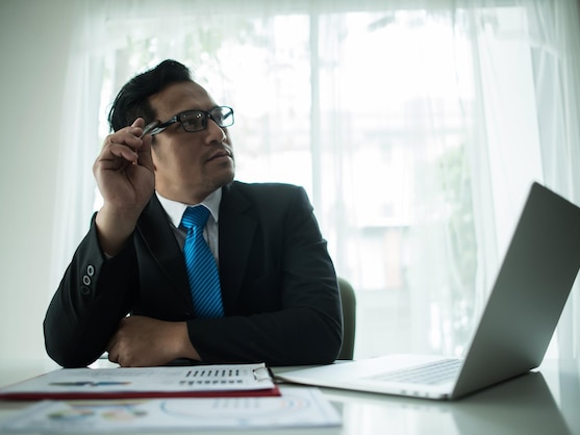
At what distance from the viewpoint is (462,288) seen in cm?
289

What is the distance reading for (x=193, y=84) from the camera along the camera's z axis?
1723mm

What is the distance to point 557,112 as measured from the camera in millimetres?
3013

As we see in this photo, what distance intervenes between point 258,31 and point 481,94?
4.72 ft

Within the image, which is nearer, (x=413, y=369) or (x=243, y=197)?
(x=413, y=369)

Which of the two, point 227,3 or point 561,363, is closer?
point 561,363

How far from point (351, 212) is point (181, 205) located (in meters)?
1.58

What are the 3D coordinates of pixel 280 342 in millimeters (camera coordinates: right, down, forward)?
(-19, 264, 1039)

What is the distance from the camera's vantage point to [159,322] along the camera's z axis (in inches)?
43.8

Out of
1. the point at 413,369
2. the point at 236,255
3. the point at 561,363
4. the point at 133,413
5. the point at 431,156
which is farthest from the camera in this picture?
the point at 431,156

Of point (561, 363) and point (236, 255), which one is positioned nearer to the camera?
point (561, 363)

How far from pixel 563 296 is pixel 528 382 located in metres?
0.18

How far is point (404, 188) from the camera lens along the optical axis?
117 inches

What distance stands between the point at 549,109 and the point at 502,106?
32 cm

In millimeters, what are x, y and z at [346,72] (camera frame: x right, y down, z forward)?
(352, -908, 3081)

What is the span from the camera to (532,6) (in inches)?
122

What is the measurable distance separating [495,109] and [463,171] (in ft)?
1.42

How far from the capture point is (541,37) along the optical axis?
3.08 meters

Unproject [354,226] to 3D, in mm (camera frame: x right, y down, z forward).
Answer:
(384, 53, 2928)

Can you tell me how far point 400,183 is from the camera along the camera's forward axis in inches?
118

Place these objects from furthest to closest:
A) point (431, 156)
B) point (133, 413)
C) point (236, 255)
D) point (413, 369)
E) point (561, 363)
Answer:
point (431, 156) → point (236, 255) → point (561, 363) → point (413, 369) → point (133, 413)

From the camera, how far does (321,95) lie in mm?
3059

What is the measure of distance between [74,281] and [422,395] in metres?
0.86
